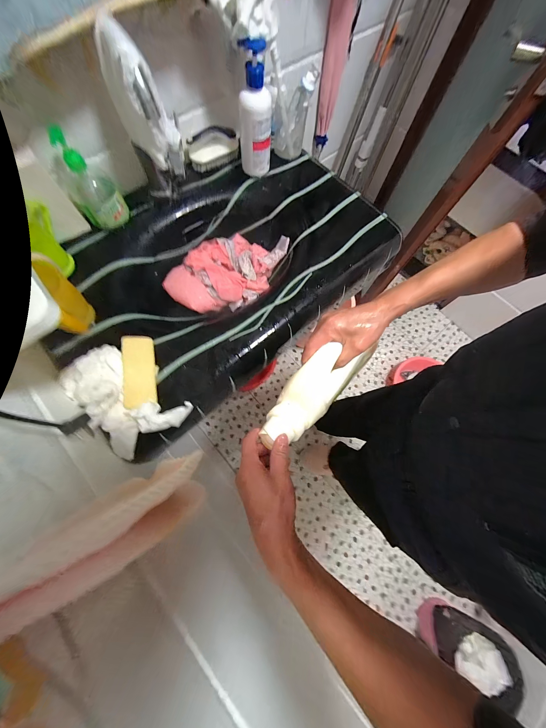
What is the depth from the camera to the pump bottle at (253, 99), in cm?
51.2
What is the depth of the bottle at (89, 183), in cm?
46.9
